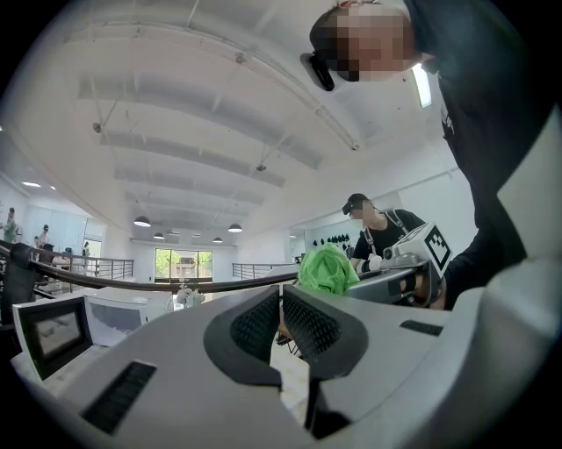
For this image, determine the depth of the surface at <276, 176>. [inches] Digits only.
153.1
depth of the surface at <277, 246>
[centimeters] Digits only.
450.8
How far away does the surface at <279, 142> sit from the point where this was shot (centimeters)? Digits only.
246.8
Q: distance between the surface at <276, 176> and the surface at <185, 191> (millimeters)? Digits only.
2912
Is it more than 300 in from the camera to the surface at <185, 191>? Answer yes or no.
no
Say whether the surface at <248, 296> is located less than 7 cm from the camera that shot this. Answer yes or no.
no
